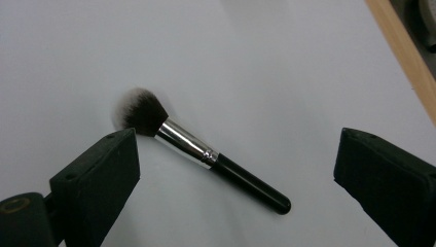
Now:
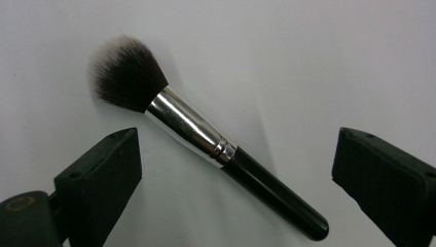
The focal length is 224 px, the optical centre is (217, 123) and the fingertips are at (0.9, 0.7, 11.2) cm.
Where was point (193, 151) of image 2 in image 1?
[189, 159]
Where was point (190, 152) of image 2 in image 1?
[187, 160]
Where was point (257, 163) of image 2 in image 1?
[234, 162]
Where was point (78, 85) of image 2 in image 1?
[106, 123]
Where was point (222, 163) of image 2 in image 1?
[210, 164]
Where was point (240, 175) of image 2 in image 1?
[223, 172]
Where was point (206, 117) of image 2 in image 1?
[196, 135]
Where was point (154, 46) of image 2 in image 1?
[157, 93]
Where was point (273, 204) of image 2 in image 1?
[248, 190]
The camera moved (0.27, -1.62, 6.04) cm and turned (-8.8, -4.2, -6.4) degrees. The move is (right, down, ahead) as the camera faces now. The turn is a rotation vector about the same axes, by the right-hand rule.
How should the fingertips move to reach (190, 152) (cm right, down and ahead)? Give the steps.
Same point in image 1: (187, 160)
Lens distortion: small
Without the rotation = (187, 160) rotated by (8.8, 4.2, 6.4) degrees = (202, 123)
Disparity in y = 123 - 152 = -29 px
Pixels from centre = 123 - 123 = 0 px
Depth = (focal length · move down - pixels from centre · move ahead) / disparity = (224 · (-1.62) - 0 · 6.04) / (-29) = (-362.88 - 0) / (-29) = -362.88 / (-29) = 12.5 cm
Right of the camera = (x - centre x) · depth / focal length = (190 - 217) · 12.5 / 224 = -1.5 cm
Down from the camera = (y - centre y) · depth / focal length = (152 - 123) · 12.5 / 224 = 1.6 cm
From the fingertips = (right, down, depth) - fingertips = (-1.5, 1.6, 12.5) - (0.9, 0.7, 11.2) = (-2.4, 0.9, 1.3) cm
Between the fingers? maybe
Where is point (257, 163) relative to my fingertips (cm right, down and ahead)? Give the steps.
Same point in image 1: (234, 162)
Lens distortion: small
Without the rotation = (234, 162) rotated by (8.8, 4.2, 6.4) degrees = (248, 130)
Disparity in y = 130 - 163 = -33 px
Pixels from centre = 130 - 123 = 7 px
Depth = (focal length · move down - pixels from centre · move ahead) / disparity = (224 · (-1.62) - 7 · 6.04) / (-33) = (-362.88 - 42.28) / (-33) = -405.16 / (-33) = 12.3 cm
Right of the camera = (x - centre x) · depth / focal length = (257 - 217) · 12.3 / 224 = 2.2 cm
Down from the camera = (y - centre y) · depth / focal length = (163 - 123) · 12.3 / 224 = 2.2 cm
From the fingertips = (right, down, depth) - fingertips = (2.2, 2.2, 12.3) - (0.9, 0.7, 11.2) = (1.3, 1.5, 1.1) cm
Between the fingers? maybe
